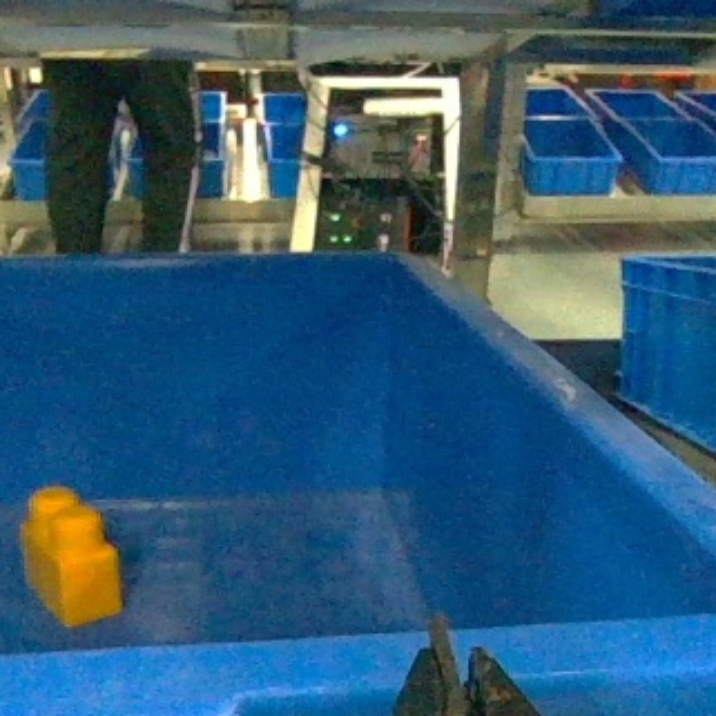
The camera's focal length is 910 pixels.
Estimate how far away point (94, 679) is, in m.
0.147
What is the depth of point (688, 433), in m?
0.856
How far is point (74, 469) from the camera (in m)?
0.618
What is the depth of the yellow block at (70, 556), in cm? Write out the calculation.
Real size ≈ 7.4 cm
Opposite edges: (60, 488), (80, 625)
Size in pixels = √((80 - 60)² + (625 - 488)²) = 138 px
Distance = focal length · real size / size in pixels = 910 · 7.4 / 138 = 48.8 cm
